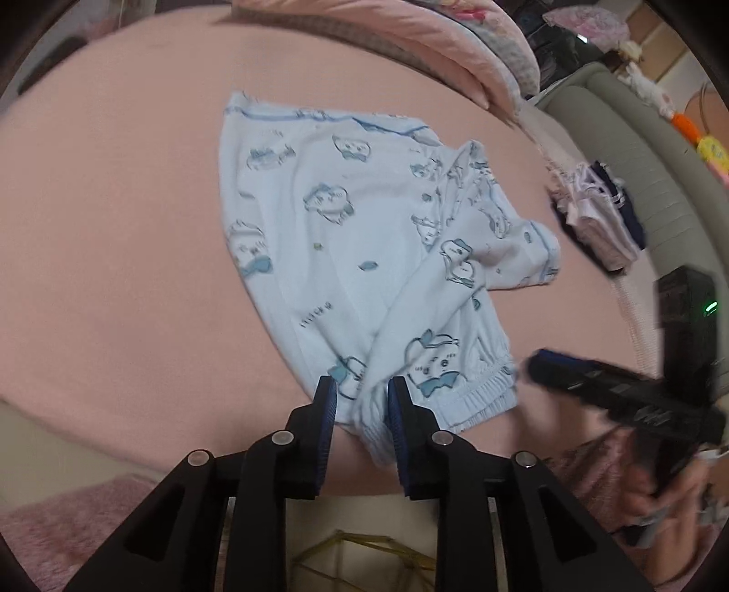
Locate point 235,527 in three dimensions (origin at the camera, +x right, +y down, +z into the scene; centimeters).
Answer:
(-2.7, 4.7, 4.3)

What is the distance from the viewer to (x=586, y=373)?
15.2 centimetres

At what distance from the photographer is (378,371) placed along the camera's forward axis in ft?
0.458

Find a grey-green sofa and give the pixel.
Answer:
(638, 150)

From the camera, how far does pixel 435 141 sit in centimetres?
30.6

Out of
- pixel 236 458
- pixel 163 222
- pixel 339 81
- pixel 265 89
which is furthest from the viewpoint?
pixel 339 81

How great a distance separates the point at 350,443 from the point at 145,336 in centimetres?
14.2

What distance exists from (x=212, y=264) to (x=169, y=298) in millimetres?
38

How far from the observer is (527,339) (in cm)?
24.4

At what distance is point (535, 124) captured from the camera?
2.386 ft

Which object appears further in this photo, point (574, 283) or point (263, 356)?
point (574, 283)

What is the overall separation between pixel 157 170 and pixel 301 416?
250 mm

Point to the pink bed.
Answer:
[114,227]

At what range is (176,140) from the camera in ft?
0.669

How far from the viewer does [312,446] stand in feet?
0.246

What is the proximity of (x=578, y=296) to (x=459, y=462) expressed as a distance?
0.399m

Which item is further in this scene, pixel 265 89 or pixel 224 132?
pixel 265 89

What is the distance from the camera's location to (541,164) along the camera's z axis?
0.538m

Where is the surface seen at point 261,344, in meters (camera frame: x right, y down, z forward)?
(-0.059, 0.022, 0.163)
